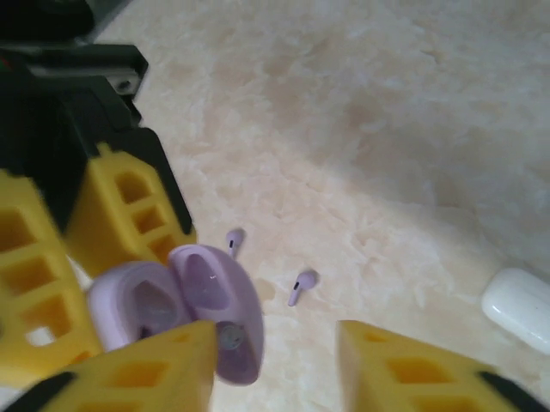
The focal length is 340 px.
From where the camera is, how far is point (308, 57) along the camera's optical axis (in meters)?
0.413

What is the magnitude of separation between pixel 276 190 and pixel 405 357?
291mm

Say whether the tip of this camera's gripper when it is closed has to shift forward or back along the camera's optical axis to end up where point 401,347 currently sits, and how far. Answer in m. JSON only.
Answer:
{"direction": "back", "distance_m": 0.020}

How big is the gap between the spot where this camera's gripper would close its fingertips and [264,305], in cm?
22.7

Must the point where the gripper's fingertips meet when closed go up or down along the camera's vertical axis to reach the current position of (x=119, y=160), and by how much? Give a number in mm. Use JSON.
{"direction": "up", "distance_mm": 50}

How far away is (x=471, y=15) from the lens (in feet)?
1.204

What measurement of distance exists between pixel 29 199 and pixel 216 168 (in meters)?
0.311

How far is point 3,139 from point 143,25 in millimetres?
564

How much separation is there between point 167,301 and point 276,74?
37.7cm

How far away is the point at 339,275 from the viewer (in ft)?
0.999

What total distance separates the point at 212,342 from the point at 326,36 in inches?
16.57

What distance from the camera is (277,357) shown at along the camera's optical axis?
29.4cm

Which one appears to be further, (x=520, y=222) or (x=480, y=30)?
(x=480, y=30)

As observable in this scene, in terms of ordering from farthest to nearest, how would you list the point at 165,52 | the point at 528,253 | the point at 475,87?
1. the point at 165,52
2. the point at 475,87
3. the point at 528,253

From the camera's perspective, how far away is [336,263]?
309 millimetres

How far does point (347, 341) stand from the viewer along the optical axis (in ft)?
0.262

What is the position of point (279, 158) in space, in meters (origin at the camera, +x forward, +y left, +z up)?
(0.370, -0.005, 0.056)

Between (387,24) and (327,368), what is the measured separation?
0.381m

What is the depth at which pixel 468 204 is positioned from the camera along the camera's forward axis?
29.4cm

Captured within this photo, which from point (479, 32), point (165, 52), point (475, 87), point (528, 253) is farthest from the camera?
point (165, 52)

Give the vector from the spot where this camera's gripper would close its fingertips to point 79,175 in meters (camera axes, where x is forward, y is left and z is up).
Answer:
(0.006, 0.059, 0.045)

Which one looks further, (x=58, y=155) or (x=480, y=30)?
(x=480, y=30)

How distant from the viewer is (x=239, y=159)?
0.386 meters

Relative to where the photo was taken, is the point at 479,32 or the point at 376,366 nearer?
the point at 376,366

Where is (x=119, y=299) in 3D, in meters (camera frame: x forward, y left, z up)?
(0.085, 0.040, -0.023)

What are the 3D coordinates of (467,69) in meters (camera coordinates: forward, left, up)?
(0.344, -0.197, 0.145)

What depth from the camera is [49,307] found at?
0.276 ft
